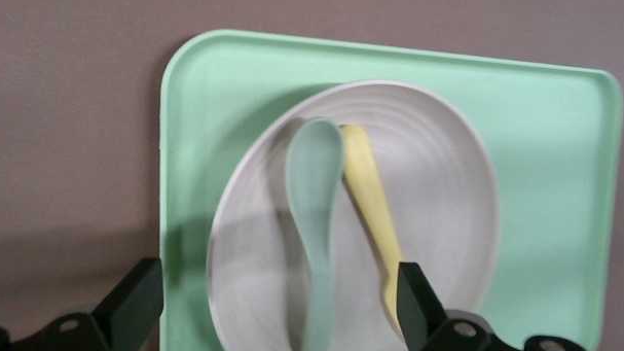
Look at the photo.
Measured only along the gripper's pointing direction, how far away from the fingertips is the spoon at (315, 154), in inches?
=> About 2.1 in.
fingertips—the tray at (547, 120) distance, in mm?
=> Around 265 mm to the tray at (547, 120).
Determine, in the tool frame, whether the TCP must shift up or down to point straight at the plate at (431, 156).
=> You'd move up.
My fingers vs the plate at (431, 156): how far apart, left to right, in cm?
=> 9.2 cm to the right, more or less.
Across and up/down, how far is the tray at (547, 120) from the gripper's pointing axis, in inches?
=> You'd move 8.0 in to the right and 2.3 in up.
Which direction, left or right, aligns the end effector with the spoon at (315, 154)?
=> Right!
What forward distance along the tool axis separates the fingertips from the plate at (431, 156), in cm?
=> That'd be 9.7 cm.
